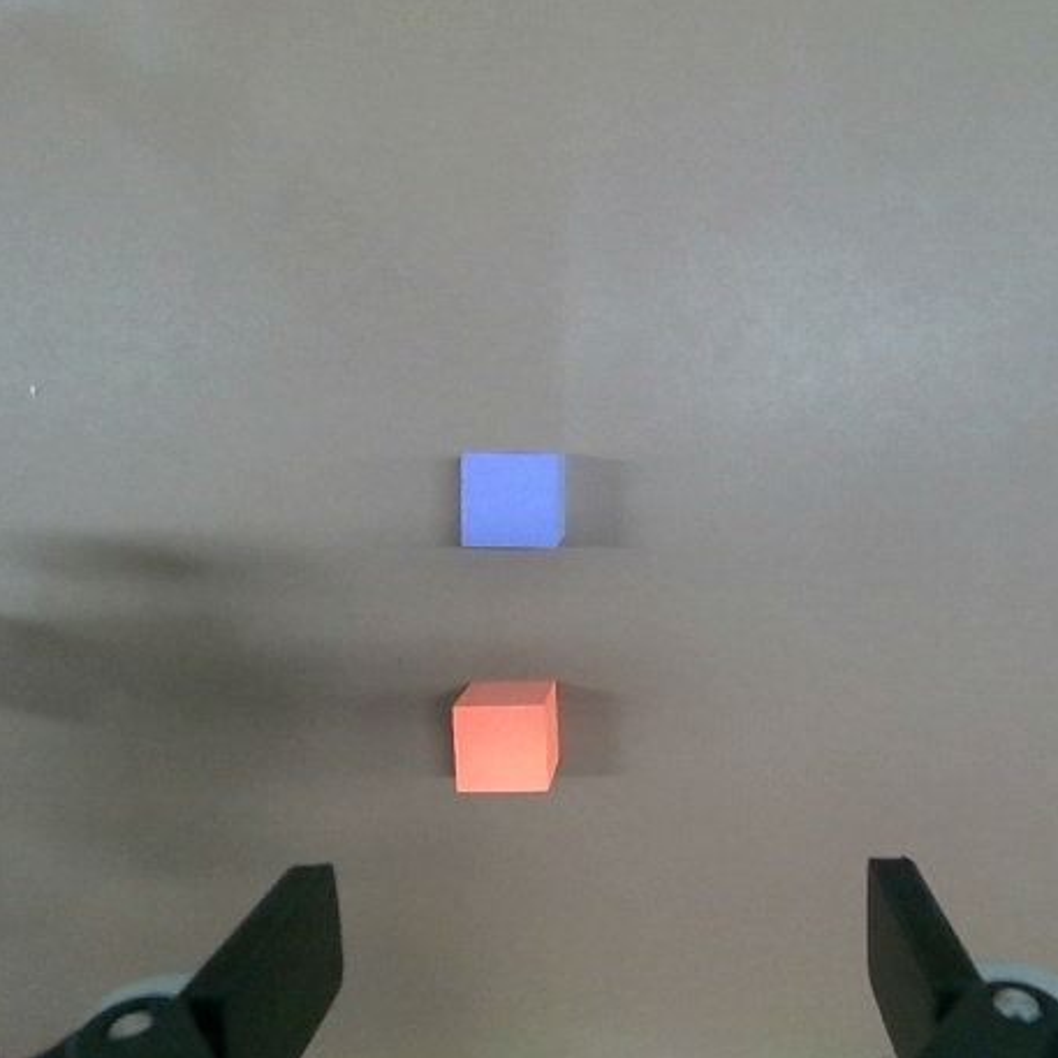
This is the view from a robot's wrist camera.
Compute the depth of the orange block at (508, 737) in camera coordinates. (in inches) 23 inches
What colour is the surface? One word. Gray
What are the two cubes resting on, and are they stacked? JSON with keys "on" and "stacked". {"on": "flat surface", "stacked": false}
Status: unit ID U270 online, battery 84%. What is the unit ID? Unit ID U270
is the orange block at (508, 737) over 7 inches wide No
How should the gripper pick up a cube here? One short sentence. Center the open jaws around opposite sides of the cube, then close them gently.
